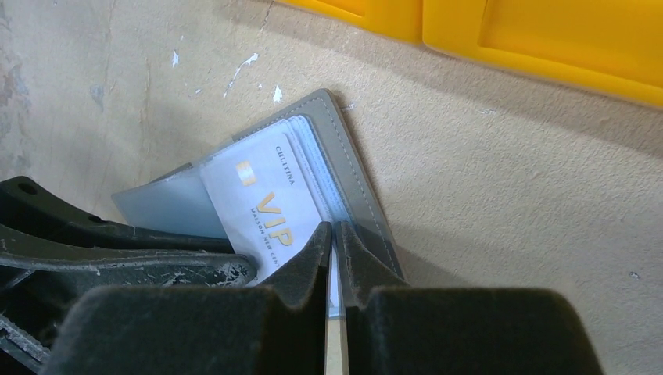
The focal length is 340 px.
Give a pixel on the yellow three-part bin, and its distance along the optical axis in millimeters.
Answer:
(509, 40), 80 millimeters

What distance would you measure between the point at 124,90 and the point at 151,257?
0.402 ft

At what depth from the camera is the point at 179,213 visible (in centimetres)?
18.8

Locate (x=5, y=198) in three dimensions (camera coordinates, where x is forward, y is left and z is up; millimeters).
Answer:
(150, 149, -3)

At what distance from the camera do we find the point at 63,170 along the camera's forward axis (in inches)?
10.79

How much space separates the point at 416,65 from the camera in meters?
0.13

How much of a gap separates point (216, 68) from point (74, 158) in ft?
0.56

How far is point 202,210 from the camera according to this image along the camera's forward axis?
0.585 ft

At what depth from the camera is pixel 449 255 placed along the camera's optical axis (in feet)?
0.45

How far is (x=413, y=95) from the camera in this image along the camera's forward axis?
12.9cm

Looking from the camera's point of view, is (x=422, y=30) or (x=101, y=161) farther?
(x=101, y=161)

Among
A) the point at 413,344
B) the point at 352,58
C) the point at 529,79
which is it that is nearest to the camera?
the point at 413,344

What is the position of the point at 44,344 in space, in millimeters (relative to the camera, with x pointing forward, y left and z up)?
(131, 114, -59)

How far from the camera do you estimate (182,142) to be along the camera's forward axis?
0.20 meters

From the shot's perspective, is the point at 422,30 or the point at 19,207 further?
the point at 19,207

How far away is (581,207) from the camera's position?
0.367ft

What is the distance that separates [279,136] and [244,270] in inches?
2.65

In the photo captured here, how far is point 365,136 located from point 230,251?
0.09 meters
